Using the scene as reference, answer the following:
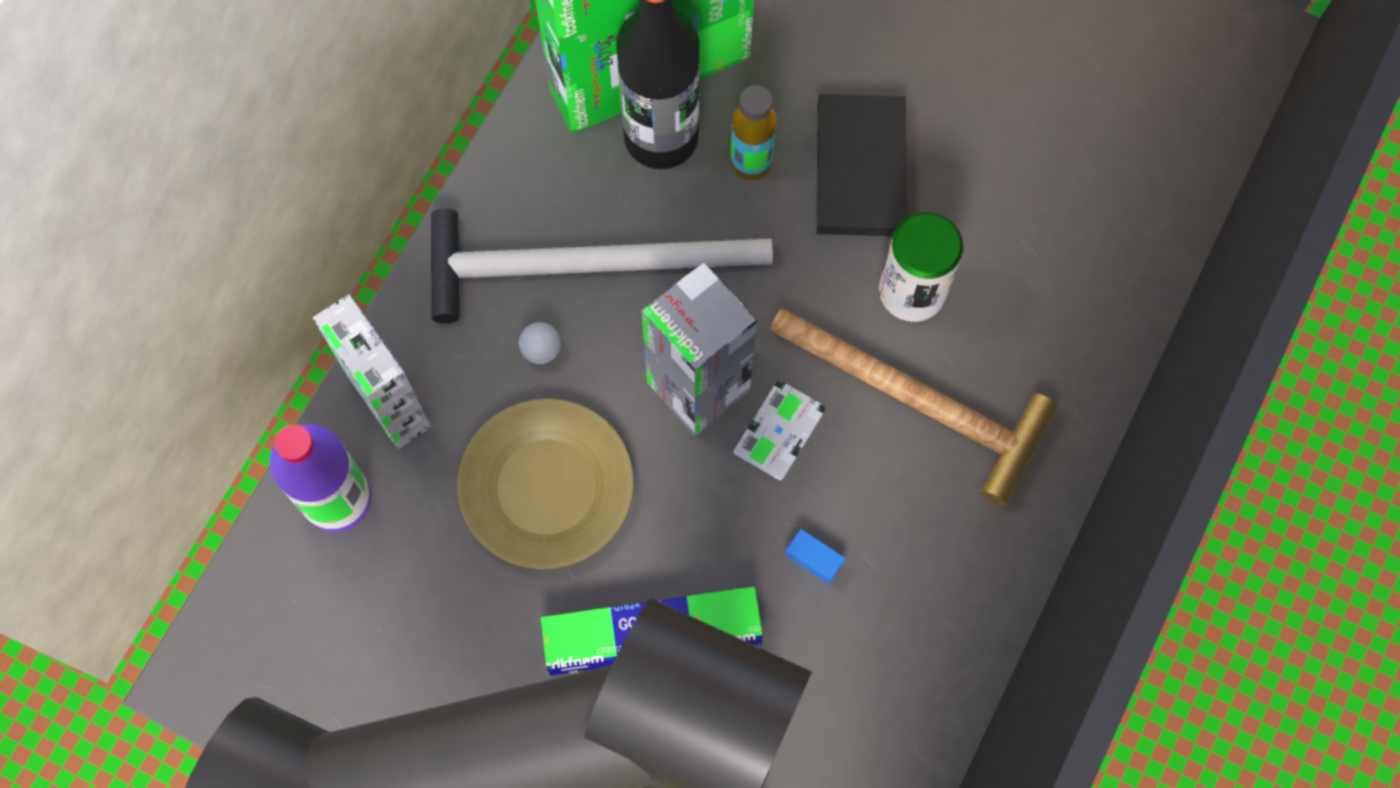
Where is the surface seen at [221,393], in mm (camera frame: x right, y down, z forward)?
(-637, -1, 2327)

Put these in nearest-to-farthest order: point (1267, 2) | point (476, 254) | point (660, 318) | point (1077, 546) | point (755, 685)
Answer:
1. point (755, 685)
2. point (660, 318)
3. point (1077, 546)
4. point (476, 254)
5. point (1267, 2)

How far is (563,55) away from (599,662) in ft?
1.82

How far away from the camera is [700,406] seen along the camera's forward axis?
62.75 inches

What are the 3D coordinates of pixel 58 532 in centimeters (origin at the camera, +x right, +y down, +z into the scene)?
(-75.9, 16.4, 207.0)

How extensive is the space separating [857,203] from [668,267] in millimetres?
197

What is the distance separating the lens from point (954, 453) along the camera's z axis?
5.464 ft

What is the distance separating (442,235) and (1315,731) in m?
1.45

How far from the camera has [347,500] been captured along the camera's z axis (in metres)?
1.57

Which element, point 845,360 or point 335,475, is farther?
point 845,360

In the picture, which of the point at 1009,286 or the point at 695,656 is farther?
the point at 1009,286

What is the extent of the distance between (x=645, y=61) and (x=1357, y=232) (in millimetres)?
1498

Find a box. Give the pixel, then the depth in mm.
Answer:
(861, 164), 1733 mm

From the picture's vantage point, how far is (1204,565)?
2.48 metres

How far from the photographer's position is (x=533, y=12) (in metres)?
2.75

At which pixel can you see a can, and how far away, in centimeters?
(920,266), 159.2 centimeters

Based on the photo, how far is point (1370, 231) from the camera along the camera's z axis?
2640 mm

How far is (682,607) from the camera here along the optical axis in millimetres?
1576

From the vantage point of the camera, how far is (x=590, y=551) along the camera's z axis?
63.61 inches
